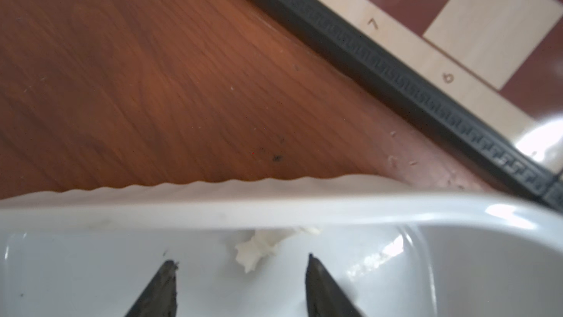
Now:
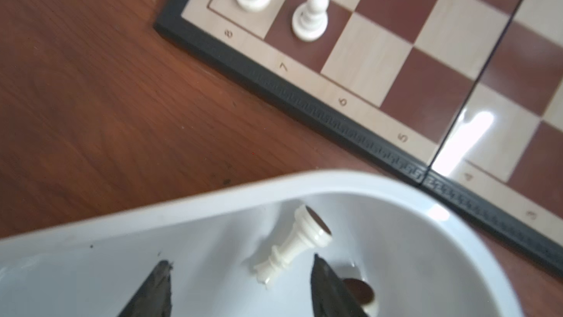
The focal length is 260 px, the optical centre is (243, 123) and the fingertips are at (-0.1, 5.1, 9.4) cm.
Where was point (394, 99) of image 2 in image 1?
[523, 82]
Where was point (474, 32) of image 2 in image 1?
out of view
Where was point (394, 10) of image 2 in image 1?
out of view
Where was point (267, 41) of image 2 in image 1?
out of view
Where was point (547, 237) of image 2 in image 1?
out of view
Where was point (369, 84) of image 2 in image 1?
[490, 58]
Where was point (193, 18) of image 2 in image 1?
out of view
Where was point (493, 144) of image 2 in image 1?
out of view
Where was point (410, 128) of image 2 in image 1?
[539, 124]
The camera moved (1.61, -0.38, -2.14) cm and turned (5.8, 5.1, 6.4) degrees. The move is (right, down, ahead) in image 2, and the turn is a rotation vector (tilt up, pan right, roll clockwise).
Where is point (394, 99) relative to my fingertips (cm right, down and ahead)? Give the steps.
Match in image 1: (523, 82)
Lens distortion: small
With the camera's turn undone = (523, 82) rotated by (-5.8, -5.1, -6.4) degrees = (470, 84)
Parallax in x = 470 − 394 = 76 px
Pixels from centre = 470 − 243 = 227 px
Depth = (focal length × move right − pixels from centre × move ahead) ÷ parallax = (260 × 1.61 − 227 × (-2.14)) ÷ 76 = (418.6 − (-485.78)) ÷ 76 = 904.38 ÷ 76 = 11.9 cm
Right of the camera = (x − centre x) × depth ÷ focal length = (394 − 243) × 11.9 ÷ 260 = 6.9 cm
Down from the camera = (y − centre y) × depth ÷ focal length = (99 − 123) × 11.9 ÷ 260 = -1.1 cm
Offset = (right, down, depth) − fingertips = (6.9, -1.1, 11.9) − (-0.1, 5.1, 9.4) = (7.0, -6.2, 2.5) cm
Between the fingers? no
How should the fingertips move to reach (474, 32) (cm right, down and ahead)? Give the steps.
Match in image 1: out of view, so can't triangulate
Estimated depth ≈ 11.7 cm
Right of the camera ≈ 10.5 cm
Down from the camera ≈ -3.9 cm
Offset = (right, down, depth) − fingertips = (10.5, -3.9, 11.7) − (-0.1, 5.1, 9.4) = (10.6, -9.0, 2.3) cm
Between the fingers? no
